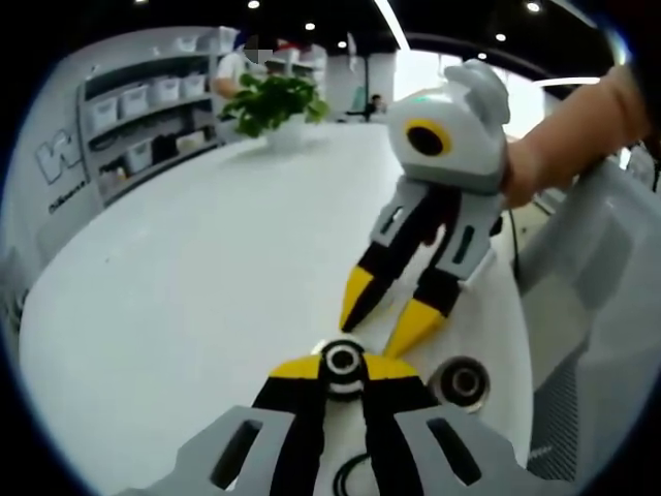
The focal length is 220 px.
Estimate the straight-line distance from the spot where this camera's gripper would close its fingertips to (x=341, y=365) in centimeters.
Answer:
1.0

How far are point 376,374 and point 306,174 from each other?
438 mm

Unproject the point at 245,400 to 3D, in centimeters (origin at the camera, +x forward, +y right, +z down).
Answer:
(11.4, -6.2, 9.8)

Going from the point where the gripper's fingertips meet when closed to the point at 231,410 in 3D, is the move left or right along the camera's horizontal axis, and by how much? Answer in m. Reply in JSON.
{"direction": "left", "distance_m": 0.041}

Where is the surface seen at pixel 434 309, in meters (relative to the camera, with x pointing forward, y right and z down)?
(0.116, 0.056, 0.032)

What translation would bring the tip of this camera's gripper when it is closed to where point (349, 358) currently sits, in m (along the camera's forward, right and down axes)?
(0.007, 0.004, 0.004)

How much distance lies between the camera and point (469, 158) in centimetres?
10.1

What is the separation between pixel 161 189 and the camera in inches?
19.61

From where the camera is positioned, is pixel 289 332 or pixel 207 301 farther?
pixel 207 301

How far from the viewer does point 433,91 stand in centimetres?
9.7

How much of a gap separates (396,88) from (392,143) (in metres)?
5.113

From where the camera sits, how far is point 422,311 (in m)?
0.119

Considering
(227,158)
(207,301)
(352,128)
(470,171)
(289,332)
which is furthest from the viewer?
(352,128)

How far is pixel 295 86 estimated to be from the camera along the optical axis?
1.764ft

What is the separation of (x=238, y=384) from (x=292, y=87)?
74.1 cm

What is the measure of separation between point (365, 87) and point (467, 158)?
2009 millimetres

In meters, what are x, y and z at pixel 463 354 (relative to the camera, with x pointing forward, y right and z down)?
(0.136, 0.096, 0.077)

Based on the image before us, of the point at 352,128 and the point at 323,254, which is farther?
the point at 352,128

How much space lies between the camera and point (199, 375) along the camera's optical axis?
12.3cm

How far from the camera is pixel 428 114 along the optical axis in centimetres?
9.6

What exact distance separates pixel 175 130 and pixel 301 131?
2.238 m

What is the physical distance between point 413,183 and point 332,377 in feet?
0.492

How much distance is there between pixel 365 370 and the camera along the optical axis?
0.096 m

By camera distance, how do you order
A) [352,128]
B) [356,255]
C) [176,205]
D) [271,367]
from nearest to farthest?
[271,367]
[356,255]
[176,205]
[352,128]

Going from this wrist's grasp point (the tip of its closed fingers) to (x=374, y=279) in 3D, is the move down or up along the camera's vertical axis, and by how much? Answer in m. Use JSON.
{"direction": "up", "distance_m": 0.041}

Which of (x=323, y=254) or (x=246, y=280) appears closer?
(x=246, y=280)

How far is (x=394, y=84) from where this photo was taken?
3613mm
